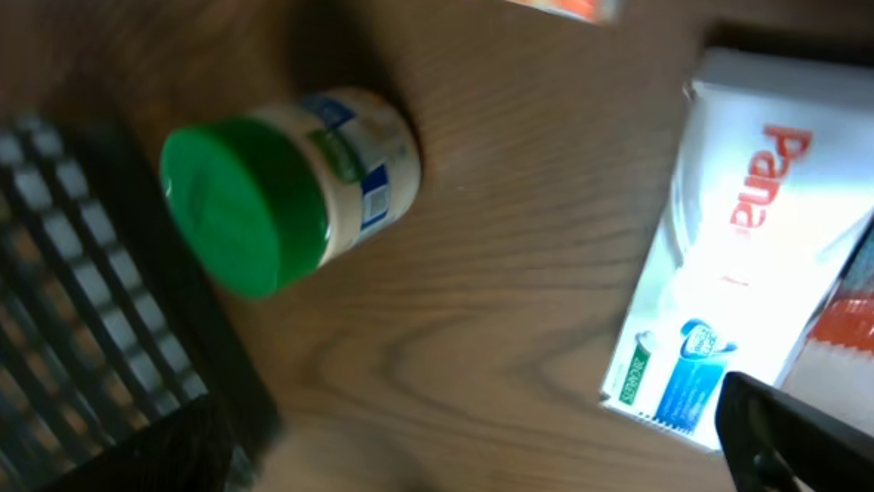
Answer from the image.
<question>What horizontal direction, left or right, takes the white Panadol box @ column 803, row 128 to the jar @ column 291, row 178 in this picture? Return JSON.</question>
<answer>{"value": "left"}</answer>
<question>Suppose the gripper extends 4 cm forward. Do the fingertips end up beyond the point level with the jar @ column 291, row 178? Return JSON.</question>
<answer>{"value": false}</answer>
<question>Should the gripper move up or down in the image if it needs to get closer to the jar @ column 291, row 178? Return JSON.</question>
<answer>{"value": "up"}</answer>
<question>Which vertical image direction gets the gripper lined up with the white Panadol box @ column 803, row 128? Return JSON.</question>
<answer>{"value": "up"}</answer>
